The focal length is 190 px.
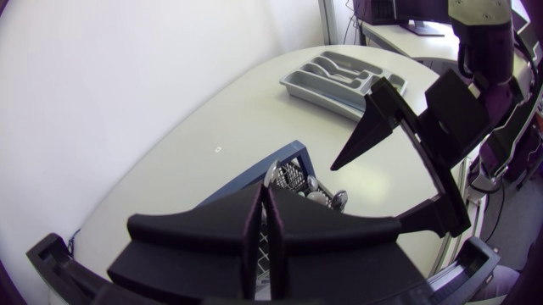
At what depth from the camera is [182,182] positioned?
0.500 m

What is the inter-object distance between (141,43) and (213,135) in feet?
1.345

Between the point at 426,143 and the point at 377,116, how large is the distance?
0.163 feet

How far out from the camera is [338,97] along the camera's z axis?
1.824ft

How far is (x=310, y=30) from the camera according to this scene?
106.8 cm

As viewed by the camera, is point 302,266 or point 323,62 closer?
point 302,266

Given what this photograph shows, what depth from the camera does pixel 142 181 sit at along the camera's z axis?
1.784ft

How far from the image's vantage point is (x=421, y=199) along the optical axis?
0.948 ft

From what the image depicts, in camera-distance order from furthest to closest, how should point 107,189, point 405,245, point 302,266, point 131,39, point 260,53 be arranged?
point 260,53 > point 107,189 > point 131,39 > point 405,245 > point 302,266

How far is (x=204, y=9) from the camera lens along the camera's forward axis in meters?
0.594

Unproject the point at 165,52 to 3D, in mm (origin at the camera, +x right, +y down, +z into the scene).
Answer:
(-349, -303, 570)

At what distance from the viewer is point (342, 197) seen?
0.724ft

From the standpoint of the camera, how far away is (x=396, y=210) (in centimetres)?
29.8

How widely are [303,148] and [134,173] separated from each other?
2.137 feet

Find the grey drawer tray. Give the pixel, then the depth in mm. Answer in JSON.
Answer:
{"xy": [340, 76], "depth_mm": 625}

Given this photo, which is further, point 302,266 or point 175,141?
point 175,141

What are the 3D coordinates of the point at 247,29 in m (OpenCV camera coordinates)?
(-0.073, -0.493, 0.768)

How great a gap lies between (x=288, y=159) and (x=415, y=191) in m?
0.325
